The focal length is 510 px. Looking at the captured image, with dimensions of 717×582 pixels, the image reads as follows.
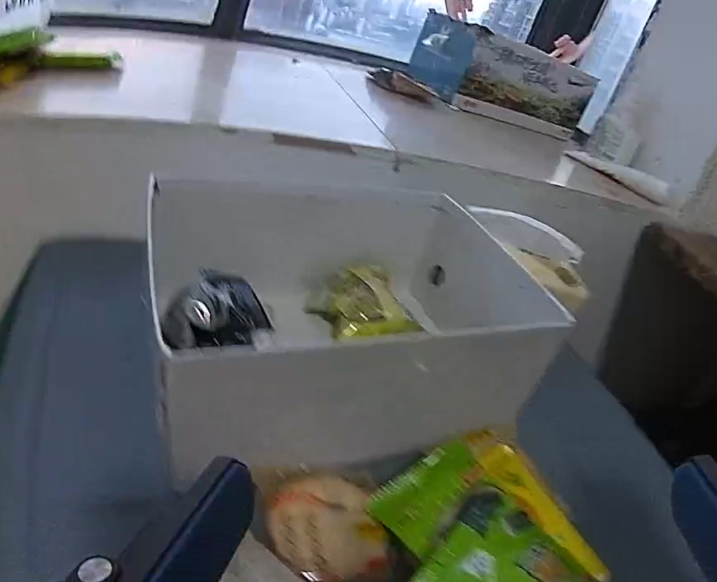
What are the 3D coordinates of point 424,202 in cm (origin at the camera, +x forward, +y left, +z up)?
(49.9, -6.5, 8.8)

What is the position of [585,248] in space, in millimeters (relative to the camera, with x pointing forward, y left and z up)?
(730, -348, 70)

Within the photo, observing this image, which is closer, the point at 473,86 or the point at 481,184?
the point at 481,184

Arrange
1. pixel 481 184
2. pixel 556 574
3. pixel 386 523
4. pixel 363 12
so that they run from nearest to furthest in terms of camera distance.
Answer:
pixel 556 574
pixel 386 523
pixel 481 184
pixel 363 12

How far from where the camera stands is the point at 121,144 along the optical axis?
0.45m

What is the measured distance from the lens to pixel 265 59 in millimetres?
802

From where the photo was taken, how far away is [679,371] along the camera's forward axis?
44.07 inches

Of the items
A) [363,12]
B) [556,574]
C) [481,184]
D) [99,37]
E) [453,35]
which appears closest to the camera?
[556,574]

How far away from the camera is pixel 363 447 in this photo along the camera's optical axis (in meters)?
0.34

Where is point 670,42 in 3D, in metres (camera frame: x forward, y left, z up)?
(0.755, -0.568, 0.495)

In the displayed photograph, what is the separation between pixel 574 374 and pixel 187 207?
42.6 centimetres

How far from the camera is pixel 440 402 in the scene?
13.60 inches

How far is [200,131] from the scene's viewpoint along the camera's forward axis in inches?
18.61

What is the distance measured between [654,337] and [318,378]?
954mm

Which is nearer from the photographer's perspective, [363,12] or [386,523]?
[386,523]

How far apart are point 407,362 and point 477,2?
1025 millimetres

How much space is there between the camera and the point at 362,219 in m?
0.48

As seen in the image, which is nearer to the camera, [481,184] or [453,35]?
[481,184]

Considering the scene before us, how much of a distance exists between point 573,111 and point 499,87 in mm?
196

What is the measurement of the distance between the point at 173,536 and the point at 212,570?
14mm

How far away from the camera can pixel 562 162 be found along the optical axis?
0.80 meters

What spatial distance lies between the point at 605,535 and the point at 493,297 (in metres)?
0.23

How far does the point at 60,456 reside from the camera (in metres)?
0.29
